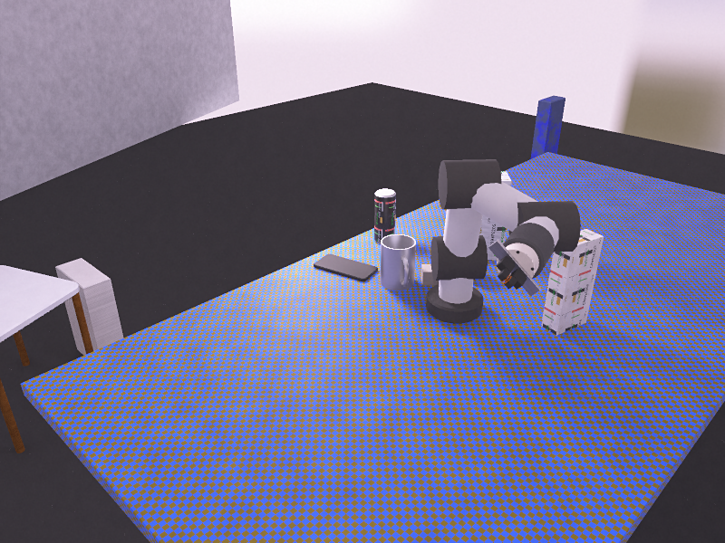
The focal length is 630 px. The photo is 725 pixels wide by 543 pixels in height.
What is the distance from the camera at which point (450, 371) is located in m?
1.134

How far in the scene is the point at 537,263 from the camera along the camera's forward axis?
0.969 metres

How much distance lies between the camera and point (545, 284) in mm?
1412

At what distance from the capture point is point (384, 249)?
4.448ft

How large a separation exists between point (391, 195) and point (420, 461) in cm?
75.3

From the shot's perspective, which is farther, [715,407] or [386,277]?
[386,277]

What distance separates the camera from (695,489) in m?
2.028

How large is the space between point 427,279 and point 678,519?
1.232 m

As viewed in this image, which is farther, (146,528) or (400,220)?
(400,220)

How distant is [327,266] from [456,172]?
0.470 metres

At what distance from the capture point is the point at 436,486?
0.900 metres

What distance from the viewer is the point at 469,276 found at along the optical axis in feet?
4.069

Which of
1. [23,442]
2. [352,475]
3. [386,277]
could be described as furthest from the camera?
[23,442]

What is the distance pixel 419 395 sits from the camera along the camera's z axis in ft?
3.525

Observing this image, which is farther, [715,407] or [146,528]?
[715,407]

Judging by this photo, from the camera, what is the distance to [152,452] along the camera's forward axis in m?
0.959

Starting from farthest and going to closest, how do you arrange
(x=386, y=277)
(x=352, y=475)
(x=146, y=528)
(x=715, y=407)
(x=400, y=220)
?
(x=400, y=220), (x=386, y=277), (x=715, y=407), (x=352, y=475), (x=146, y=528)

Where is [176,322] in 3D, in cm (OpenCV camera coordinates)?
(-38.0, 10.4, 127.5)

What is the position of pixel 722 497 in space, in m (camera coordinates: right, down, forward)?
(1.152, 0.723, 1.999)

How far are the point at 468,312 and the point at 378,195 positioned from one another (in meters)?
0.421

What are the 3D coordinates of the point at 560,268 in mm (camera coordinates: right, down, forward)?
(374, -6, 1179)

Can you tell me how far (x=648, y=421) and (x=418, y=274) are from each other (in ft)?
1.962

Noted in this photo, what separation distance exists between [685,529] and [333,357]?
1403mm
